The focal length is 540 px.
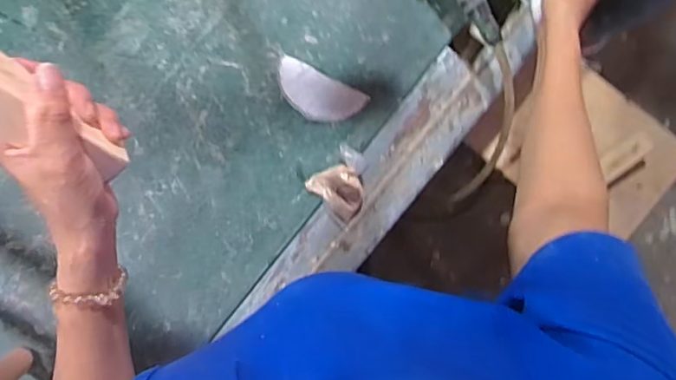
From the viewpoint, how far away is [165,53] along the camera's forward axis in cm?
67.9

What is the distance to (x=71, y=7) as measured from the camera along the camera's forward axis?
680 mm

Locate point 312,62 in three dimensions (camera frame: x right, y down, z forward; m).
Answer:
(-0.032, -0.161, 0.678)

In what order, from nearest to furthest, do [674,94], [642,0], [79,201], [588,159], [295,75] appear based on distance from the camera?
1. [79,201]
2. [588,159]
3. [295,75]
4. [642,0]
5. [674,94]

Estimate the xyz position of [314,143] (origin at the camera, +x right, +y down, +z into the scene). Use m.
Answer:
(-0.030, -0.058, 0.680)

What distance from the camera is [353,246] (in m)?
0.680

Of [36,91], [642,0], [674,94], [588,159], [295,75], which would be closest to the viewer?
[36,91]

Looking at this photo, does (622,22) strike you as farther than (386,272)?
No

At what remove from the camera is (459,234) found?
1.357 meters

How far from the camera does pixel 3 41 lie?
676 millimetres

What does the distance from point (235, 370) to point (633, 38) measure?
1.356m

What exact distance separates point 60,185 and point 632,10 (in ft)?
3.620

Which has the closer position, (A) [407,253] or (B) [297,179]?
(B) [297,179]

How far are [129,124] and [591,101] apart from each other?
63.9 centimetres

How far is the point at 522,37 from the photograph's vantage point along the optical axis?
68.2 centimetres

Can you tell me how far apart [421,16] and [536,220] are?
34.1 centimetres

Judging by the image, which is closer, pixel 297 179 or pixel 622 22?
pixel 297 179

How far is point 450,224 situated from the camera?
1363mm

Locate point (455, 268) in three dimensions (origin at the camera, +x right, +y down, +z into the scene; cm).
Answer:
(29.5, 19.7, 135.8)

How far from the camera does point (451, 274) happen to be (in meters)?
1.358

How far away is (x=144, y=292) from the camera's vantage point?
680mm

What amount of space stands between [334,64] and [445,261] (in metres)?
0.809

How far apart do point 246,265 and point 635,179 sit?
57.0 cm
